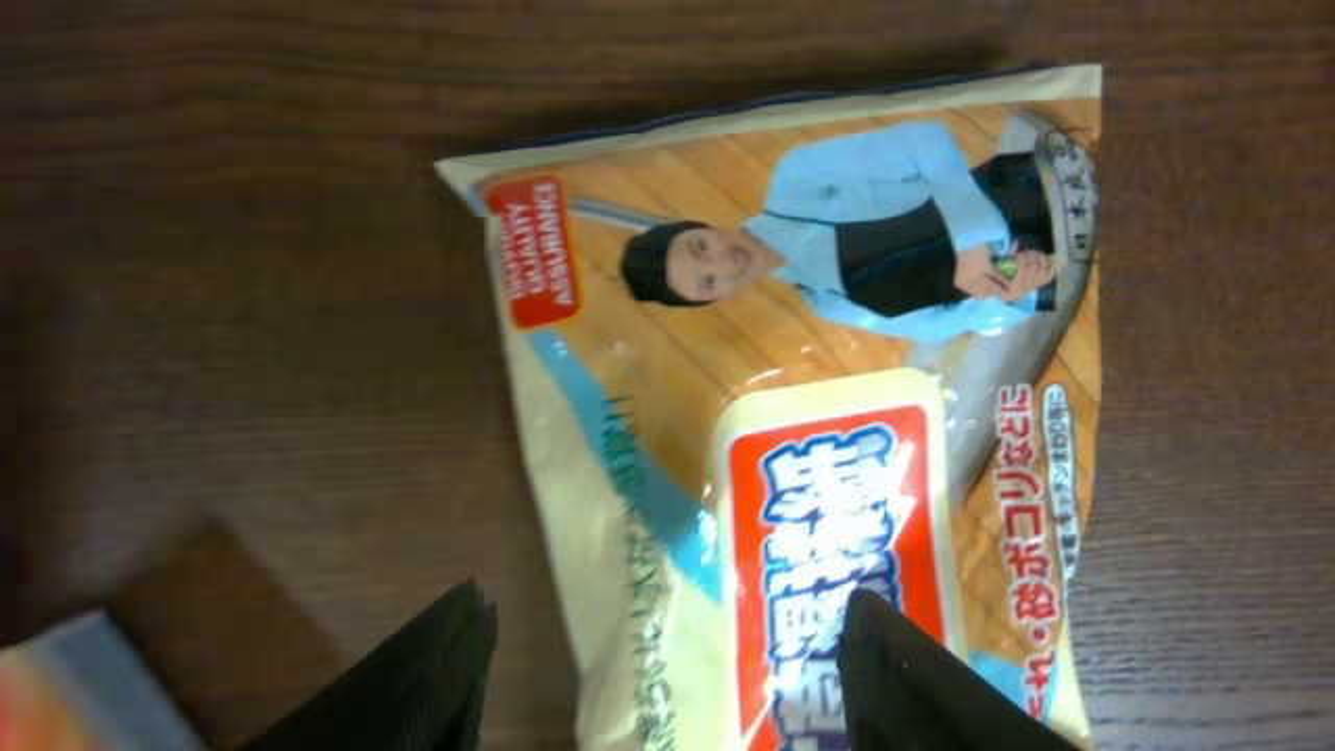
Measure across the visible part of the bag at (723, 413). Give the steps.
Physical size ≈ 11.3 cm
Edges: (518, 418), (1097, 405)
Size in the image = √((1097 − 518)² + (418 − 405)²) = 579 px
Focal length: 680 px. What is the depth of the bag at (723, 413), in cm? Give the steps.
Distance from the camera = focal length × physical size / size in the image = 680 × 11.3 / 579 = 13.3 cm
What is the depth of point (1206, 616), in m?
0.167
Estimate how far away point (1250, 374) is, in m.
0.166
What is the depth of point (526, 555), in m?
0.155
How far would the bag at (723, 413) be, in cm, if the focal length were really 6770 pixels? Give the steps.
Distance from the camera = focal length × physical size / size in the image = 6770 × 11.3 / 579 = 132.1 cm
